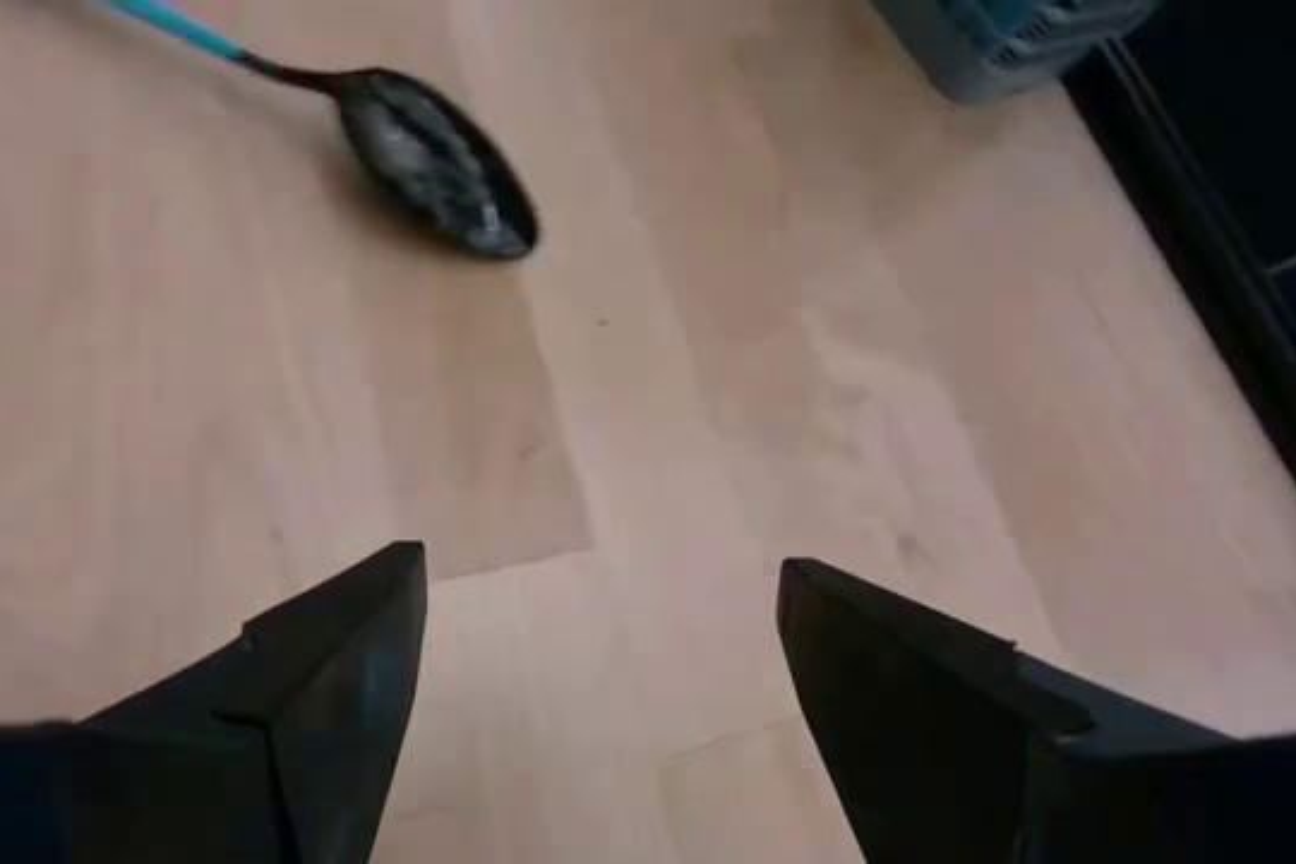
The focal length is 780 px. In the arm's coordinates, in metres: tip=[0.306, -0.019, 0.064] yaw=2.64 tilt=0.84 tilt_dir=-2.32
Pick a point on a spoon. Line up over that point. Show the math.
Spoon: at (433, 164)
Where the gripper would land: (497, 657)
Offset right in the picture: about -0.025 m
Offset up in the picture: about 0.123 m
Picture right, in the arm's axes = (cos(yaw), sin(yaw)) = (cos(2.64), sin(2.64)) = (-0.877, 0.481)
Picture up, in the arm's axes = (-sin(yaw), cos(yaw)) = (-0.481, -0.877)
Move = offset right * picture right + offset up * picture up = -0.025 * (-0.877, 0.481) + 0.123 * (-0.481, -0.877) = (-0.037, -0.120) m
New position = tip + move = (0.306, -0.019) + (-0.037, -0.120) = (0.269, -0.139) m
Distance to move = sqrt((-0.037)^2 + (-0.120)^2) = 0.126 m
Lined up before the move (within 0.02 m)? 0.126 >= 0.02, so no
